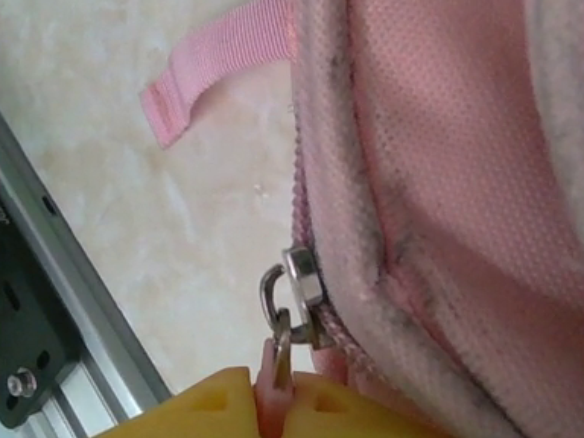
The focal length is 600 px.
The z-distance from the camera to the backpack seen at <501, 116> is 6.7 centimetres.
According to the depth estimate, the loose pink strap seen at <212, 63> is 21.5 centimetres from the camera.
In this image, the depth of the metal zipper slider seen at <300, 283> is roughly 8.2 centimetres.
